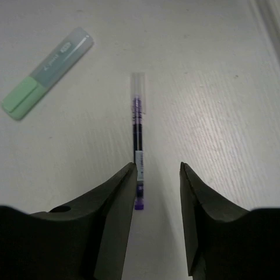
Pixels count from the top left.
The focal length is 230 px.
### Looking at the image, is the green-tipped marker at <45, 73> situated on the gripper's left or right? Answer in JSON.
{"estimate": "left"}

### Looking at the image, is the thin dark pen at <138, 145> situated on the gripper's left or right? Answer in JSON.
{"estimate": "left"}

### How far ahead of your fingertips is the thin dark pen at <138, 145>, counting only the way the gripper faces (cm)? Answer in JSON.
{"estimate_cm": 6.4}

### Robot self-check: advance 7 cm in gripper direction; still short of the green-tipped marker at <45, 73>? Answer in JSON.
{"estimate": true}

